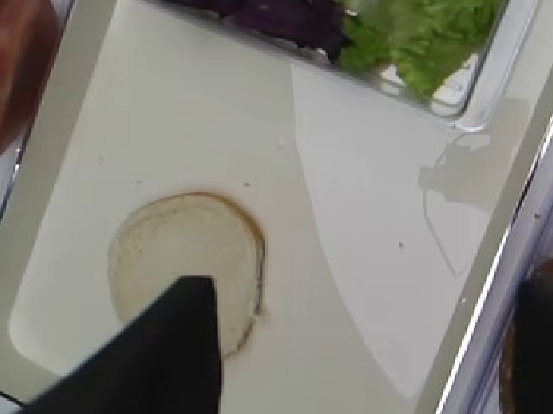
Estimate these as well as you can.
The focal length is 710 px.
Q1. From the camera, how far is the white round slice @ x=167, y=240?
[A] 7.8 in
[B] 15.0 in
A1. [B]

